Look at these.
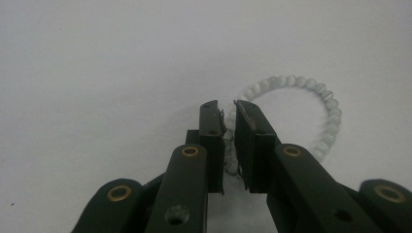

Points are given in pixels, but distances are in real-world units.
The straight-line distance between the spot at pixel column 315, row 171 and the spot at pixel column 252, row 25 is 12.4 centimetres.
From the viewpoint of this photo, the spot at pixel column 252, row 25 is 15.3 centimetres away.
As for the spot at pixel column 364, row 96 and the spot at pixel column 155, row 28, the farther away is the spot at pixel column 155, row 28.
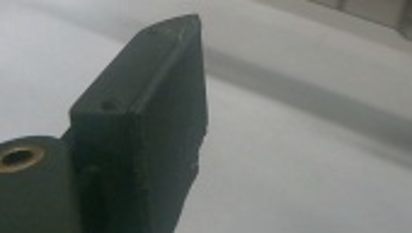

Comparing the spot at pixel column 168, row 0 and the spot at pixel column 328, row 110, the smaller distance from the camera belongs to the spot at pixel column 328, row 110.
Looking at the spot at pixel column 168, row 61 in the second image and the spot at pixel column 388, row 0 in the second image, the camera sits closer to the spot at pixel column 168, row 61 in the second image.
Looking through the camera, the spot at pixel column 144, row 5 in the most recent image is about 20.7 centimetres away.
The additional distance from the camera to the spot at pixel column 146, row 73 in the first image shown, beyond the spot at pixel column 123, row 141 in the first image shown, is 2.1 centimetres.
